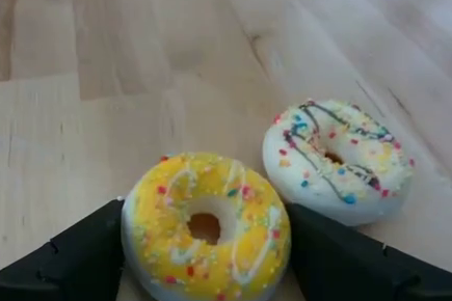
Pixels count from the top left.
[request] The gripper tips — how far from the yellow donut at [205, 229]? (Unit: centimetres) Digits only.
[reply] 0.9
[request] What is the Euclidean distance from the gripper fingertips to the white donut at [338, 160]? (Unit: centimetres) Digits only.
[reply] 4.7
